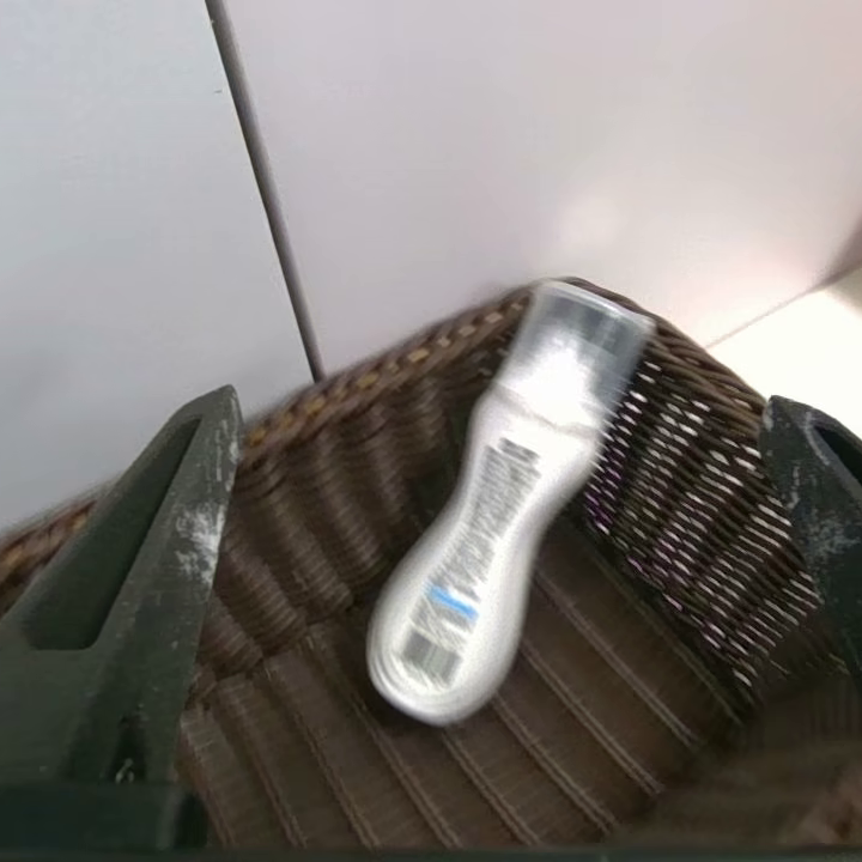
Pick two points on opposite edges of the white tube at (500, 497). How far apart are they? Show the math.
Real size ≈ 15.2 cm
Edges: (410, 714), (587, 292)
Apparent size = √((587 - 410)² + (714 - 292)²) = 458 px
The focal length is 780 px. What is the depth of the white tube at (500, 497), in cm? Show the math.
Depth = focal length · real size / apparent size = 780 · 15.2 / 458 = 25.9 cm
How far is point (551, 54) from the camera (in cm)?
23.9
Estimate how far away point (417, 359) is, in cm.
26.8
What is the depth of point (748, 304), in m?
0.411
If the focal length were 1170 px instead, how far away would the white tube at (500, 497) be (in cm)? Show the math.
Depth = focal length · real size / apparent size = 1170 · 15.2 / 458 = 38.8 cm
